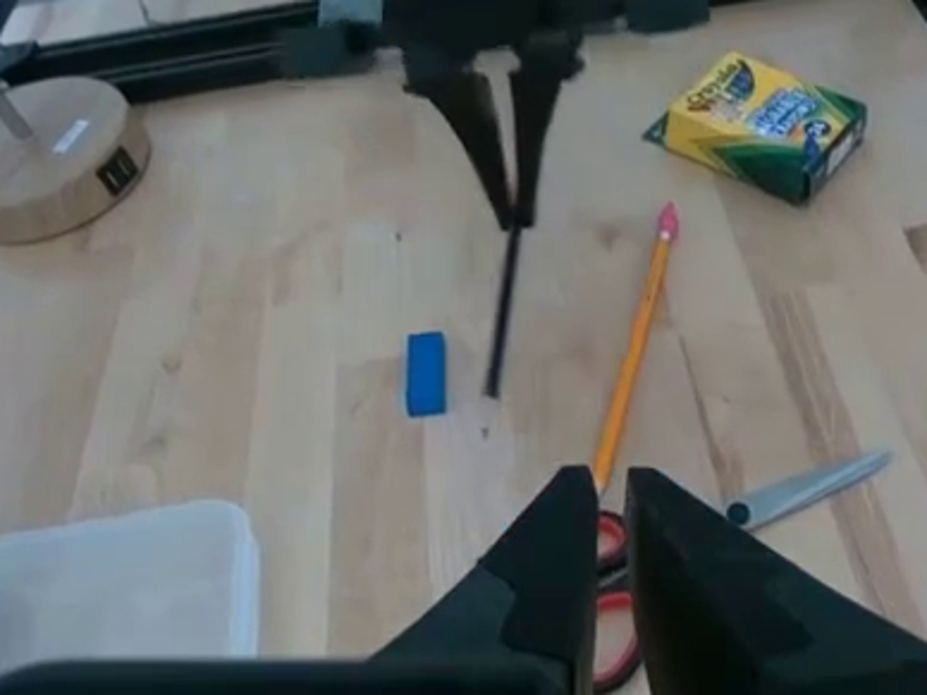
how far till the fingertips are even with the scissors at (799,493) About 22.0 cm
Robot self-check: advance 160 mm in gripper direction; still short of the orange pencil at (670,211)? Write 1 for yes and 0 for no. 1
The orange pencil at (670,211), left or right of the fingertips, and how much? Right: 6.6 cm
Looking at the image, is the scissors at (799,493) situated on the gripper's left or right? Right
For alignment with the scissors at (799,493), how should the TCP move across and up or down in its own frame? Right: 10.8 cm and down: 11.9 cm
